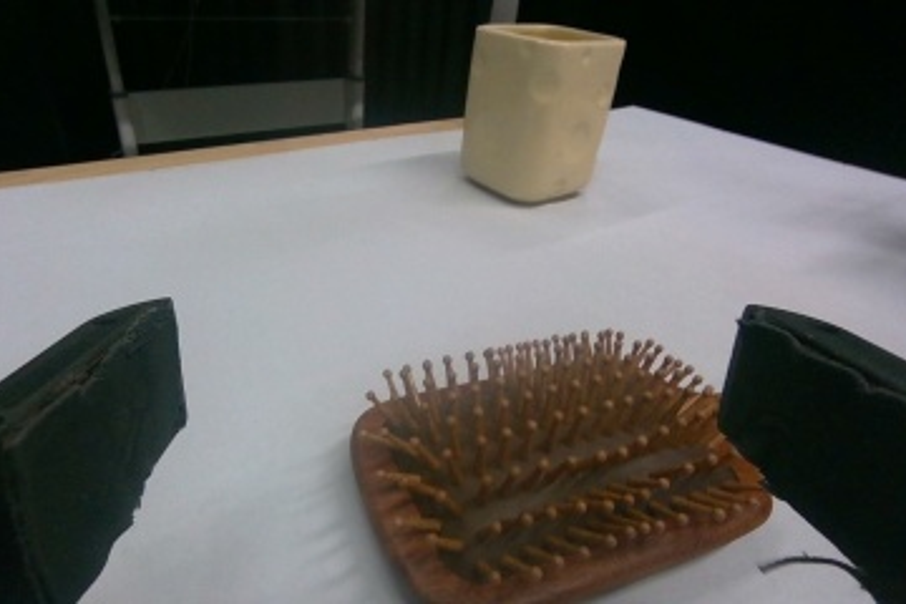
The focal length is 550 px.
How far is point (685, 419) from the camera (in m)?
0.193
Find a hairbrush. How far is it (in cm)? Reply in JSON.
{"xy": [554, 476], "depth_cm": 17.3}
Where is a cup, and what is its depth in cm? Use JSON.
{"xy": [542, 66], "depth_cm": 34.8}
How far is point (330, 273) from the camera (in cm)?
30.6
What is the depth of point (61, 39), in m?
1.371
